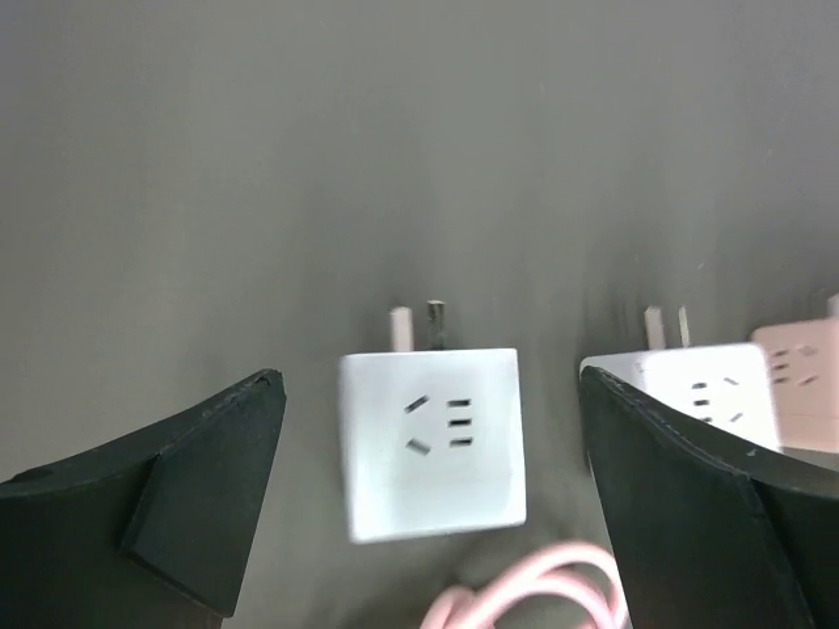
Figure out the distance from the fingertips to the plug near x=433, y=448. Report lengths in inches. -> 1.2 in
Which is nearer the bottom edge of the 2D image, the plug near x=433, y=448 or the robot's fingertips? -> the plug near x=433, y=448
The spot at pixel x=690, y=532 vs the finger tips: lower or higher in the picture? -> lower
